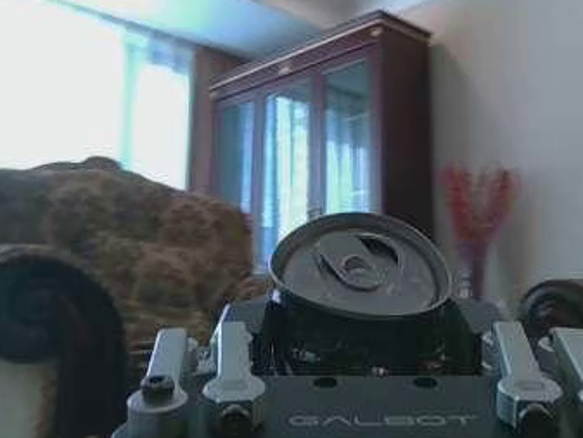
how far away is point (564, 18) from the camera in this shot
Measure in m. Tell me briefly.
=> The camera is separated from point (564, 18) by 3.045 m.
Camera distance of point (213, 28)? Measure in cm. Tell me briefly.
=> The z-distance from the camera to point (213, 28) is 425.0 cm.
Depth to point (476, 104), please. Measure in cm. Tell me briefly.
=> Point (476, 104) lies at roughly 338.1 cm from the camera.
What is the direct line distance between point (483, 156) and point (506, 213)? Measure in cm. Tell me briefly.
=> The Euclidean distance from point (483, 156) to point (506, 213) measures 32.5 cm.
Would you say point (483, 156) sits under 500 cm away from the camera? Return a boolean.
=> true
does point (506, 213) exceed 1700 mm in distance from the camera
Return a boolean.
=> true
